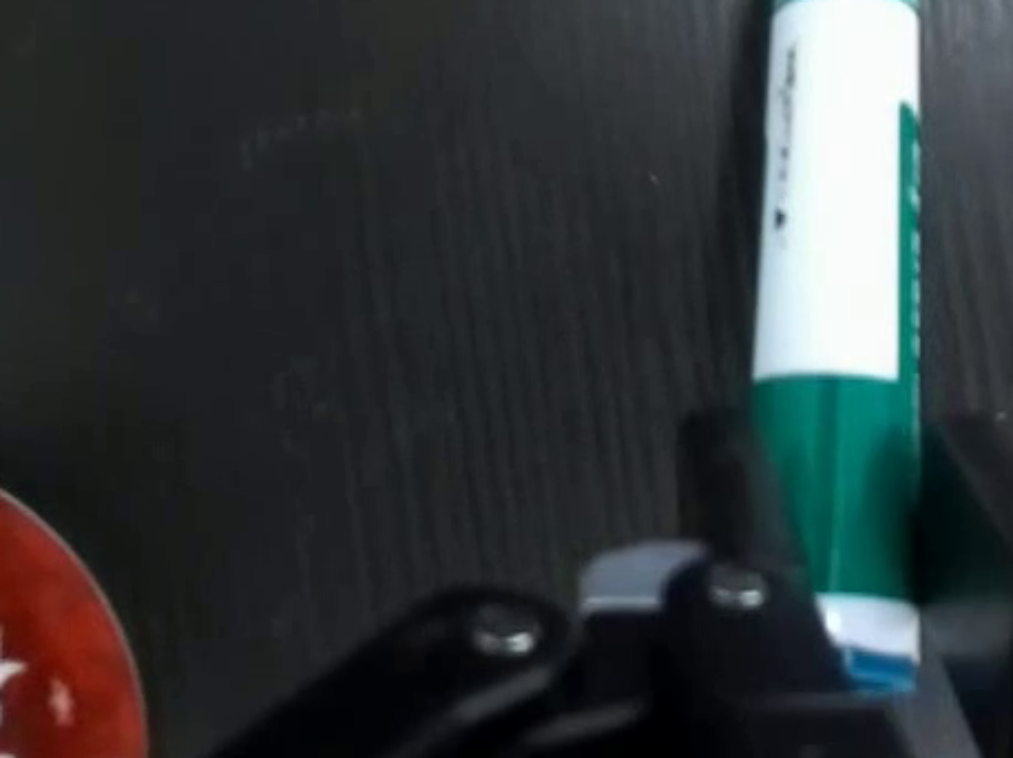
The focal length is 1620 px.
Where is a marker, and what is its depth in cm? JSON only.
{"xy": [841, 253], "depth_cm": 18.0}
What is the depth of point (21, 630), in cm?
22.5
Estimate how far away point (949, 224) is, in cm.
23.0
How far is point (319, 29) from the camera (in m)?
0.237
